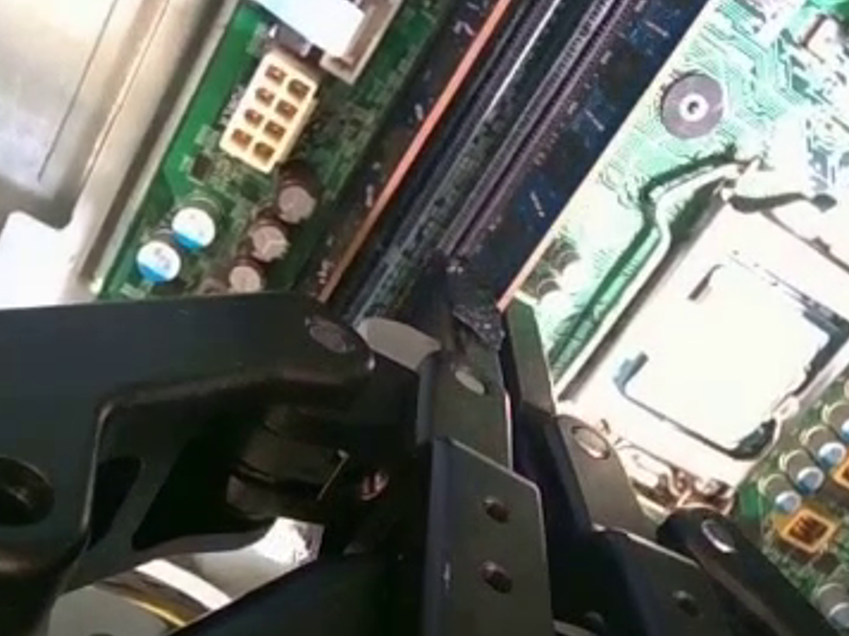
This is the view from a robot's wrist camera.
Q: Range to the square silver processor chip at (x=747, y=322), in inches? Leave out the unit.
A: 7.6
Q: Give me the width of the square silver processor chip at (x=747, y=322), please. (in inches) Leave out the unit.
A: 2.2
